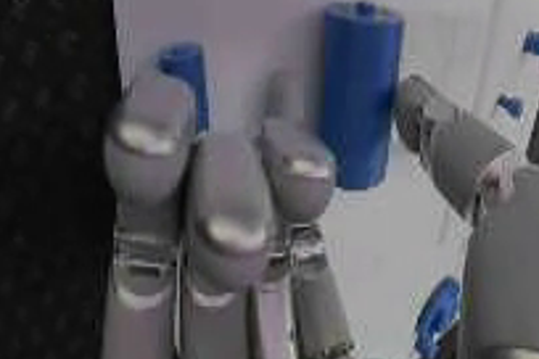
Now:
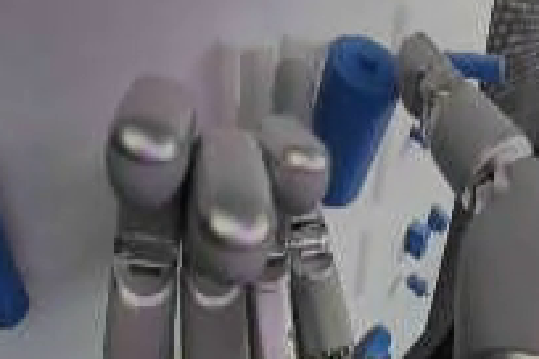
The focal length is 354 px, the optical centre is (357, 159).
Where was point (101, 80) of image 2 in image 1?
[276, 17]
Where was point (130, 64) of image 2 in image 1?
[299, 7]
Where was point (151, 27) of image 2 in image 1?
out of view
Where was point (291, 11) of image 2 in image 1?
out of view
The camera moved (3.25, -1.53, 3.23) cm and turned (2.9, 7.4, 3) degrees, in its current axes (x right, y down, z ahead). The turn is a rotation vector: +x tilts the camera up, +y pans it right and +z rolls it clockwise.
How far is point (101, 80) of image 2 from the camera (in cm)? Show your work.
Same point in image 1: (276, 17)
Lens distortion: too large to triangulate
Estimated depth ~ 9.7 cm
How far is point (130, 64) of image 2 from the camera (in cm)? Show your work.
Same point in image 1: (299, 7)
Lens distortion: too large to triangulate
Estimated depth ~ 10.3 cm
